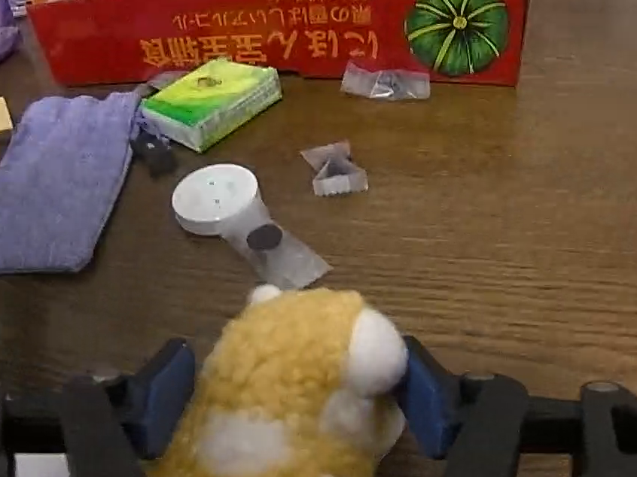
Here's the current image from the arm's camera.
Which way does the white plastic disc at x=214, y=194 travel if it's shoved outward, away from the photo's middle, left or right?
Left.
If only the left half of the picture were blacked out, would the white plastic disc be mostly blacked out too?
Yes.
